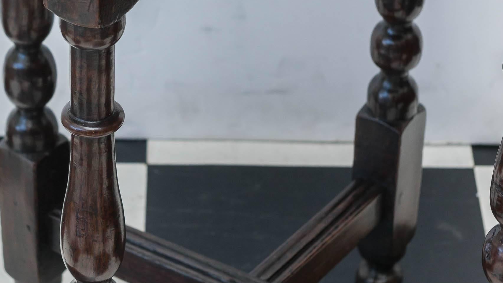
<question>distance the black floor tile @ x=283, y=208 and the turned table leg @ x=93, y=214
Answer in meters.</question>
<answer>0.6</answer>
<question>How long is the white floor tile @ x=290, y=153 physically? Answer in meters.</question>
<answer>0.3</answer>
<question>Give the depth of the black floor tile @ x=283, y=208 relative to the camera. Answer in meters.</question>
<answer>1.9</answer>
